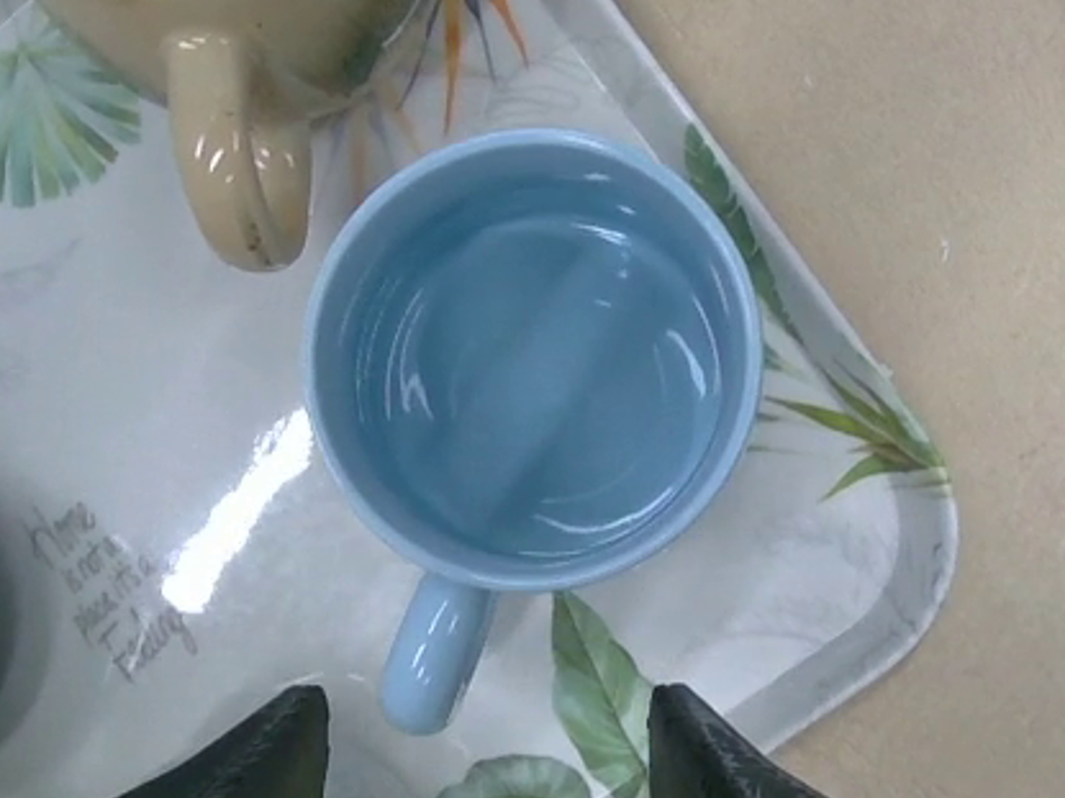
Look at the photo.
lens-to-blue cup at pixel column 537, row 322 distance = 10.6 inches
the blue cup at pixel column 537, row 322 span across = 3.4 inches
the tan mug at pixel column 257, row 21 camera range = 7.9 inches
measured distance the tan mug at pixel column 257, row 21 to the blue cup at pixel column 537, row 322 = 3.9 inches
